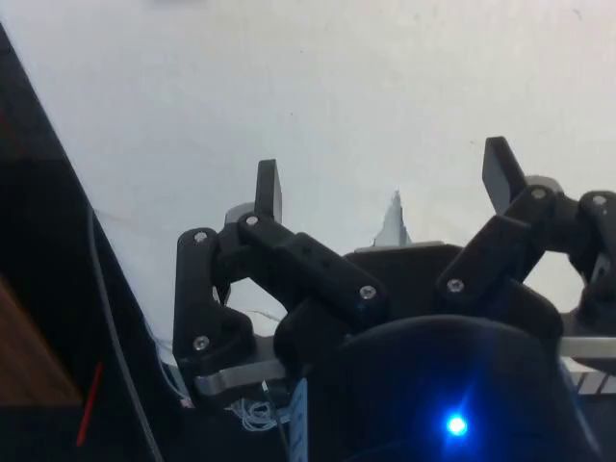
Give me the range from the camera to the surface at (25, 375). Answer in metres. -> About 1.079 m.
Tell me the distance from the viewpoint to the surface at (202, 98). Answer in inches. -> About 24.0 in.
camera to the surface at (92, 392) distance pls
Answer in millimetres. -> About 1176 mm.
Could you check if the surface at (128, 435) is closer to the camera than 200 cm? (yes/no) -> Yes.
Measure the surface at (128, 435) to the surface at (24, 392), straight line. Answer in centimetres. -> About 21.1 cm.
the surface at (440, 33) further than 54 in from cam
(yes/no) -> No.
